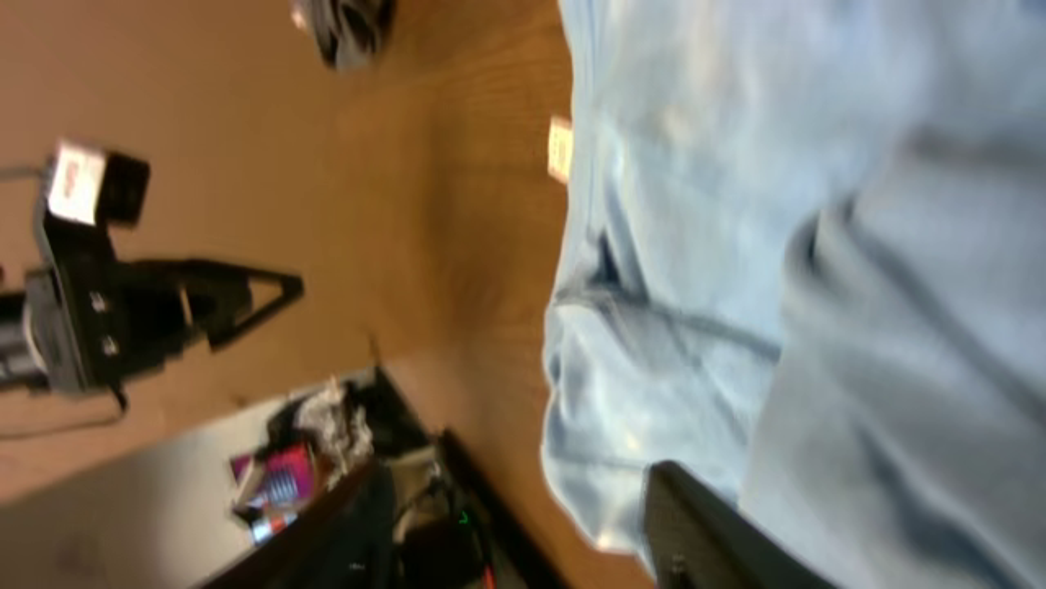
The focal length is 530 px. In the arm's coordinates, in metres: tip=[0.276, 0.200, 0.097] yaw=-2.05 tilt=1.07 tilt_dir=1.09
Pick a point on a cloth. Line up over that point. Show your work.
Cloth: pixel (754, 100)
Going straight down, the gripper lands at: (816, 365)
Error right in the image ≈ -0.043 m
Error up in the image ≈ 0.059 m
Image right, in the arm's axes = (cos(yaw), sin(yaw)) = (cos(-2.05), sin(-2.05)) = (-0.461, -0.887)
Image up, in the arm's axes = (-sin(yaw), cos(yaw)) = (0.887, -0.461)
Move = error right × image right + error up × image up = -0.043 × (-0.461, -0.887) + 0.059 × (0.887, -0.461) = (0.072, 0.011) m
Target = tip + move = (0.276, 0.200) + (0.072, 0.011) = (0.348, 0.211) m
Length of the move = √(0.072² + 0.011²) = 0.073 m
Lined up already (within 0.02 m)? 0.073 ≥ 0.02, so no
